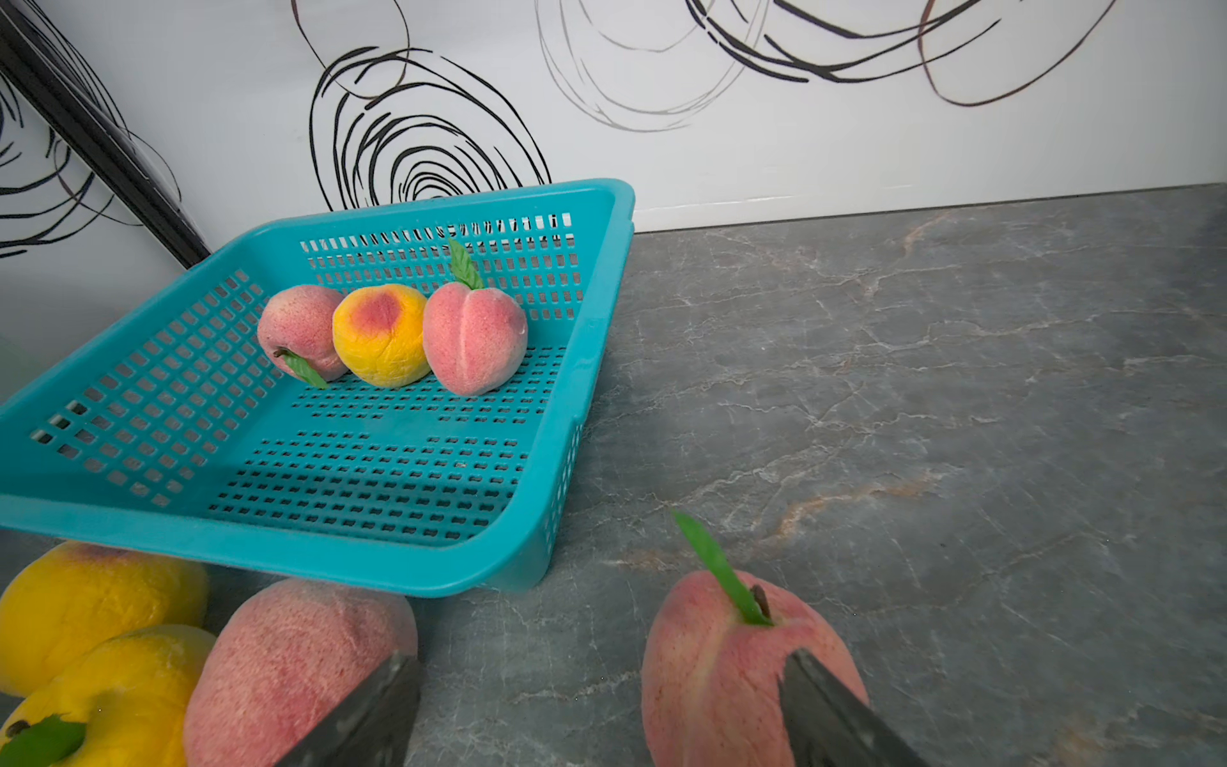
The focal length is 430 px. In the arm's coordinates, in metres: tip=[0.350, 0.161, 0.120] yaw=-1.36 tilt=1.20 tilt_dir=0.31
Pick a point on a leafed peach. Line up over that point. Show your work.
Leafed peach: at (723, 664)
Spot straight below the gripper: (649, 683)
Error right in the picture ≈ 0.025 m
Error up in the picture ≈ 0.003 m
Picture right, in the arm's axes = (cos(yaw), sin(yaw)) = (cos(-1.36), sin(-1.36)) = (0.209, -0.978)
Picture up, in the arm's axes = (-sin(yaw), cos(yaw)) = (0.978, 0.209)
Move = error right × picture right + error up × picture up = 0.025 × (0.209, -0.978) + 0.003 × (0.978, 0.209) = (0.008, -0.024) m
Target = tip + move = (0.350, 0.161) + (0.008, -0.024) = (0.358, 0.137) m
Length of the move = √(0.008² + (-0.024)²) = 0.025 m
Lined up to begin with (within 0.02 m)? 0.025 ≥ 0.02, so no
